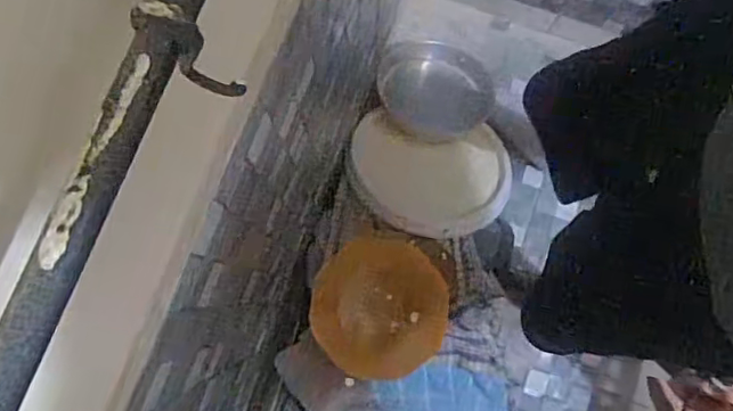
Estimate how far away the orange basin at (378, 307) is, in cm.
112.3
